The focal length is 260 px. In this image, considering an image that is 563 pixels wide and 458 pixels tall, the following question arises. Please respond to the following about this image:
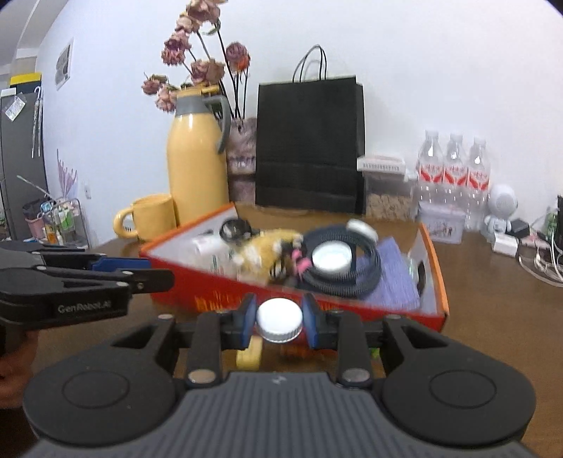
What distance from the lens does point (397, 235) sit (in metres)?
0.38

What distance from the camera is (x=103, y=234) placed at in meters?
1.38

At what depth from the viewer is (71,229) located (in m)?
1.34

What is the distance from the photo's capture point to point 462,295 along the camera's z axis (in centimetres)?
29.6

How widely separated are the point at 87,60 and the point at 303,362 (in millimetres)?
1875

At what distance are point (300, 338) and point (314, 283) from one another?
56mm

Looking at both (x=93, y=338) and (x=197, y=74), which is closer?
(x=93, y=338)

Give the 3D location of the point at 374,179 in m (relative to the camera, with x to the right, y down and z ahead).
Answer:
(0.190, -0.114, 0.506)

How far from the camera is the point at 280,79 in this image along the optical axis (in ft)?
2.09

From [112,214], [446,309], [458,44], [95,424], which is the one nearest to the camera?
[95,424]

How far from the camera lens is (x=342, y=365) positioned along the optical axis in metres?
0.06

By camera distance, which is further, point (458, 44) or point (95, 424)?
point (458, 44)

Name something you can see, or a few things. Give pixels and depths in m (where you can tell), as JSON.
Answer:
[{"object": "round white bottle cap", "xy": [279, 320], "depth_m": 0.125}, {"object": "purple cloth", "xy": [391, 278], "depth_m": 0.253}, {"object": "tin", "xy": [439, 227], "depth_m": 0.465}, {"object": "yellow block", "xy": [248, 355]}]

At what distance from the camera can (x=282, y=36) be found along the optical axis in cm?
58.5

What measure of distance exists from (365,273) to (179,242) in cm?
24.5

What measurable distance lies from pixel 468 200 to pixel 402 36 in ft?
1.41

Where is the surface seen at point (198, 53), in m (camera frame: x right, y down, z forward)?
(-0.280, -0.611, 0.701)

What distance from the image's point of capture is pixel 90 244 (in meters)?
1.55
